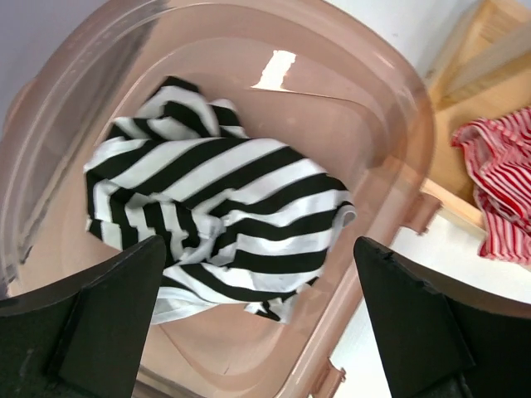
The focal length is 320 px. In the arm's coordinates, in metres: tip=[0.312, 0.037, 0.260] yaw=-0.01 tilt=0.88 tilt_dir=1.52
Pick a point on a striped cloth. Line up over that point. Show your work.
Striped cloth: at (496, 145)
Going straight down, the gripper lands at: (255, 222)
Error right in the image ≈ 0.276 m
Error up in the image ≈ 0.090 m
Image right, in the arm's axes = (cos(yaw), sin(yaw)) = (cos(-0.01), sin(-0.01)) = (1.000, -0.010)
Image up, in the arm's axes = (-sin(yaw), cos(yaw)) = (0.010, 1.000)
Move = error right × image right + error up × image up = 0.276 × (1.000, -0.010) + 0.090 × (0.010, 1.000) = (0.277, 0.087) m
Target = tip + move = (0.312, 0.037) + (0.277, 0.087) = (0.589, 0.124) m
Distance to move = √(0.277² + 0.087²) = 0.290 m
Lined up already (within 0.02 m)? 0.290 ≥ 0.02, so no
